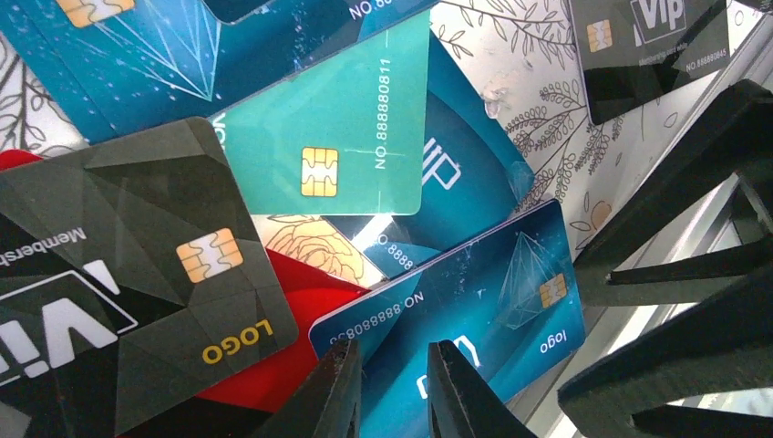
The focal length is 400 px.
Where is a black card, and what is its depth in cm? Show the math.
Pixel: (137, 255)
Opposite edges: (97, 145), (155, 415)
Size in the image = √((155 − 97)² + (415 − 145)²) = 276 px
True size ≈ 5.6 cm
Depth = focal length × true size ÷ size in the image = 400 × 5.6 ÷ 276 = 8.1 cm
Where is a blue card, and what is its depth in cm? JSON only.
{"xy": [492, 301], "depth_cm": 11.7}
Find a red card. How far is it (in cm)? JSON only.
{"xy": [284, 370], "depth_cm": 9.3}
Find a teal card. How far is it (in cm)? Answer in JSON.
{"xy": [337, 137], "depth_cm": 9.3}
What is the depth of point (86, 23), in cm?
7.0
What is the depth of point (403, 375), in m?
0.106
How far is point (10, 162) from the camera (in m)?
0.069
